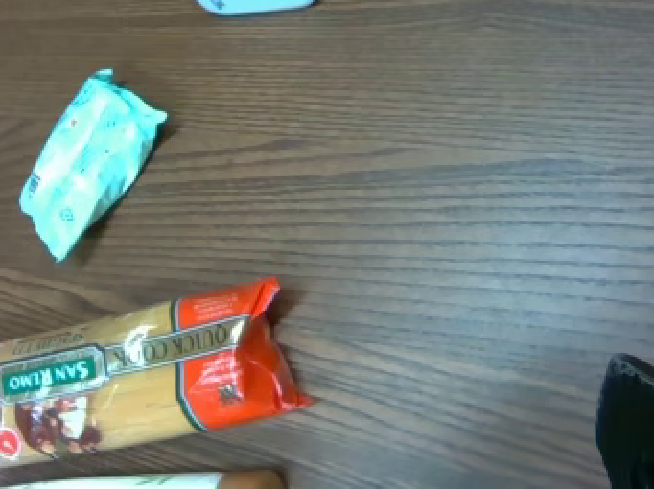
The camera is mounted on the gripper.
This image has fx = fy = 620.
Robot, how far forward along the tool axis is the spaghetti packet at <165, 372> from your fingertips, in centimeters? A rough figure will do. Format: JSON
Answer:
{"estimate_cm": 20}
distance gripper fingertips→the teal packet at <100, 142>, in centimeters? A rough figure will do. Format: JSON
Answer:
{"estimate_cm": 37}
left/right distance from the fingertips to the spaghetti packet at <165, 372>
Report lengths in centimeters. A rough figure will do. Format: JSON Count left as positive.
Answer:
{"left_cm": 7}
